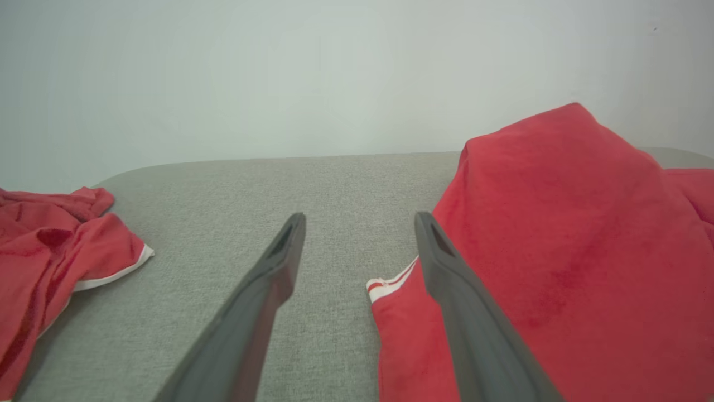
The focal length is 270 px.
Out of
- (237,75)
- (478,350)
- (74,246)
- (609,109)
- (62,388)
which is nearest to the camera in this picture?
(478,350)

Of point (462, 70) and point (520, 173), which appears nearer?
point (520, 173)

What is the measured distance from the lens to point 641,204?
19.7 centimetres

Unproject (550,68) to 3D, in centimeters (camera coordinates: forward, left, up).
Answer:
(52.4, -39.1, 29.3)

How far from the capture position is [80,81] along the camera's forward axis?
471mm

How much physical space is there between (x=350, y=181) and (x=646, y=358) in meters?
0.287

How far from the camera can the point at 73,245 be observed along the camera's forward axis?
0.677 ft

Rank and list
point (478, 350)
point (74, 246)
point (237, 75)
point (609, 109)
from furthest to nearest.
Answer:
point (609, 109) > point (237, 75) > point (74, 246) > point (478, 350)

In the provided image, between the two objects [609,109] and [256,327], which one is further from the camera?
[609,109]

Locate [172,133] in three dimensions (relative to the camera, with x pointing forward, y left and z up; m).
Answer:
(0.535, 0.371, 0.162)

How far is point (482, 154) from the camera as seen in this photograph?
248mm

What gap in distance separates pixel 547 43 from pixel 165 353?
0.723m

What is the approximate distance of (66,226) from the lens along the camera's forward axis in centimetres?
21.7

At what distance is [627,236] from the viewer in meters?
0.191

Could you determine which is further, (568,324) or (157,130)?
(157,130)

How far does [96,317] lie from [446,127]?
0.604 metres

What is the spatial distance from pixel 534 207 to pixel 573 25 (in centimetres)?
51.7

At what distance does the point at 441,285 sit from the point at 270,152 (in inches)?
21.81

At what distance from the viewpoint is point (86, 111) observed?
1.633 ft

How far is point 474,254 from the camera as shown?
207 mm

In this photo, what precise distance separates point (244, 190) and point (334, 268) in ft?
0.578

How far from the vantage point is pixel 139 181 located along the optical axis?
38.5 cm

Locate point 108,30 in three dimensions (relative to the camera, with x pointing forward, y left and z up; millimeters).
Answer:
(434, 425, 315)
